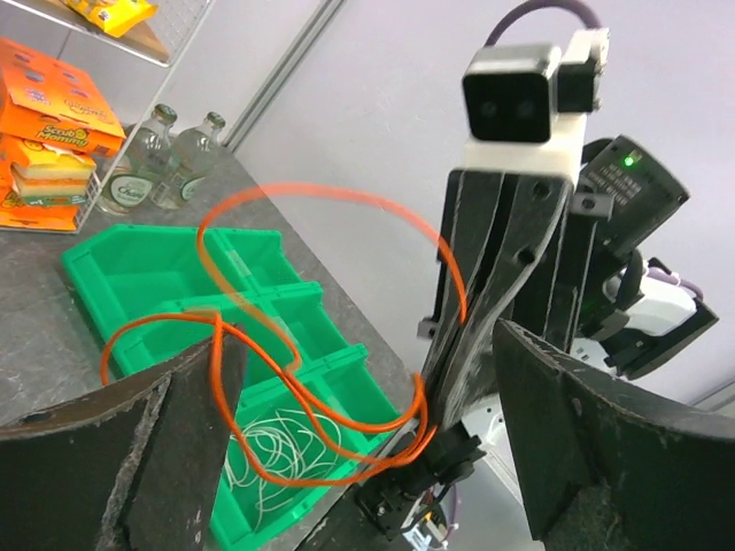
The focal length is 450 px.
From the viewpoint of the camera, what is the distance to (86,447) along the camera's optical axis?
6.7cm

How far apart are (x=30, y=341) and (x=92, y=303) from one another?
0.202 ft

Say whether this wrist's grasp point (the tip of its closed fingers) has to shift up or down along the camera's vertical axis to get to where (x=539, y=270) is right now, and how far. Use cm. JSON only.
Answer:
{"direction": "up", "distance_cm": 2.2}

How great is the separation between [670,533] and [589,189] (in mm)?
233

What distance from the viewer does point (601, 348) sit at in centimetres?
52.4

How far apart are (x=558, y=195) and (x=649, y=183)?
99 millimetres

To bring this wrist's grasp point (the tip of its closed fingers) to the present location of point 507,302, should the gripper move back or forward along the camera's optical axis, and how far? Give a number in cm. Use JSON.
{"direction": "forward", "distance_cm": 3.6}

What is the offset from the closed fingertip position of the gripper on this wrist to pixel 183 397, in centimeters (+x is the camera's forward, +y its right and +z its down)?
(-4.9, -4.0, 0.8)

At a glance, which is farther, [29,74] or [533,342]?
[29,74]

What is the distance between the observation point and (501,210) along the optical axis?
8.25 inches

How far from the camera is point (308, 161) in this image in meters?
0.99

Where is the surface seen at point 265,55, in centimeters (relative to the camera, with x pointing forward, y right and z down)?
(92.7, -22.5, -45.8)

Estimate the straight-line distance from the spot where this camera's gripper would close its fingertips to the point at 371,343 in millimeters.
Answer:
730

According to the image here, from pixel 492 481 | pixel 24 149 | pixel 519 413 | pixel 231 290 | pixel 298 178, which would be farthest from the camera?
pixel 298 178

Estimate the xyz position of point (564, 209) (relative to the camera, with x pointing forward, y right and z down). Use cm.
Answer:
(20.1, 8.5, -3.0)

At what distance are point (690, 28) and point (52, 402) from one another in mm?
966

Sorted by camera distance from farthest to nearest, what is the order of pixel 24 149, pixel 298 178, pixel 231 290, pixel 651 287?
1. pixel 298 178
2. pixel 231 290
3. pixel 24 149
4. pixel 651 287

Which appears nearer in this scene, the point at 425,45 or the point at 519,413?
the point at 519,413

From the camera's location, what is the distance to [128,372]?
0.44 m

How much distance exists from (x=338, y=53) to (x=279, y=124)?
0.653 feet

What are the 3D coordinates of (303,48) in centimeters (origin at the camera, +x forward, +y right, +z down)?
(94.7, -15.0, -48.2)

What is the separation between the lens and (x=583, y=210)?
0.21 m

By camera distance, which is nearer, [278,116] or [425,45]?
[425,45]

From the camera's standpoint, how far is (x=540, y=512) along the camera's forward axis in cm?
10.9

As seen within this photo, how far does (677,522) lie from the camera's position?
6.3 centimetres

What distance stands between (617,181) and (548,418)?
0.21 m

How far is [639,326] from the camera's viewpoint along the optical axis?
0.47 m
